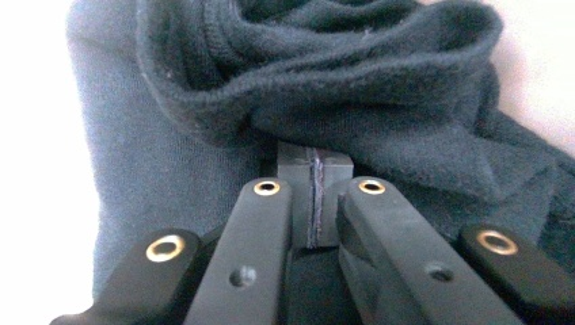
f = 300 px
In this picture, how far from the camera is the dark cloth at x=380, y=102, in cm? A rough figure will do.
9
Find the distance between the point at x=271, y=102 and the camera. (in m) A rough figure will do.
0.09
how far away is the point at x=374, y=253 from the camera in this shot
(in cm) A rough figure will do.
6
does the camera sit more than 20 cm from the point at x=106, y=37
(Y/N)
N
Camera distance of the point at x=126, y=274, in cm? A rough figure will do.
5
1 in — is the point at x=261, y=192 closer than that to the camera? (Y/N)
N
